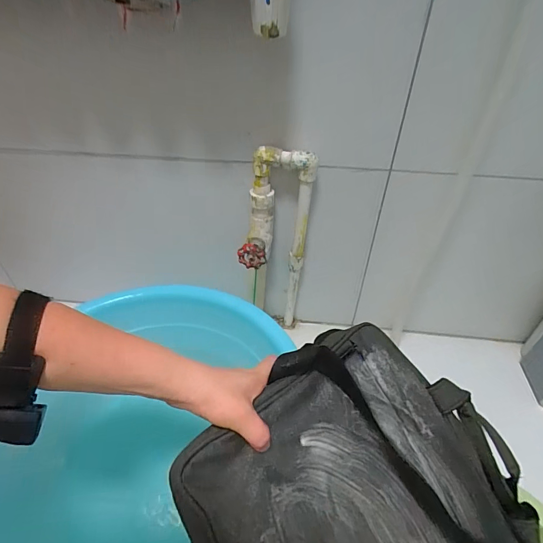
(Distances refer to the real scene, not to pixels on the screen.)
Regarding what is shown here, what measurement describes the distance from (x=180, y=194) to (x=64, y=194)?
0.708ft

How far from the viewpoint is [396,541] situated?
0.36 meters

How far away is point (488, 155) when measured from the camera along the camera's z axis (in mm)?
498

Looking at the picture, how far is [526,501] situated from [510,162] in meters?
0.43

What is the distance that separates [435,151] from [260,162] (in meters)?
0.26

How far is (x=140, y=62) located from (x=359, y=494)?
0.61m

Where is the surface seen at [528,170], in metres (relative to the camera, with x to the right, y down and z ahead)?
(0.375, -0.148, 0.507)

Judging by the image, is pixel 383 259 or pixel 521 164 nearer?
pixel 521 164

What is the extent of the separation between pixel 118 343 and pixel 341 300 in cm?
52.0

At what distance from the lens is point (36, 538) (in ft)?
1.54

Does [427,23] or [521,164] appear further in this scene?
[521,164]

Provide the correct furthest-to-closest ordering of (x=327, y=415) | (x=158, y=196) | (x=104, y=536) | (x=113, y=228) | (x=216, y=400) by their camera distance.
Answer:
(x=113, y=228) → (x=158, y=196) → (x=104, y=536) → (x=327, y=415) → (x=216, y=400)

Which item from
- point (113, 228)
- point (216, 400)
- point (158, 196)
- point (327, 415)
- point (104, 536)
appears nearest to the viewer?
point (216, 400)

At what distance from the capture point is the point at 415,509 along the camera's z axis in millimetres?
379

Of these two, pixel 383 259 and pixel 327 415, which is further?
pixel 383 259

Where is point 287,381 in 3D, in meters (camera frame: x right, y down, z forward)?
(0.017, 0.117, 0.371)

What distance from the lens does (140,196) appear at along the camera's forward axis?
2.111 feet

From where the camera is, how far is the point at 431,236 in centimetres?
61.6

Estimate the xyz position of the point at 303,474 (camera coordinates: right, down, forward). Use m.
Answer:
(0.032, 0.205, 0.351)

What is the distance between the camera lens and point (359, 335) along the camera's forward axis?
42.6 centimetres

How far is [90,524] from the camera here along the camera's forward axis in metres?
0.49

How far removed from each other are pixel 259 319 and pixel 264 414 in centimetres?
24.8

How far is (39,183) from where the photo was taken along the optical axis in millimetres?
627
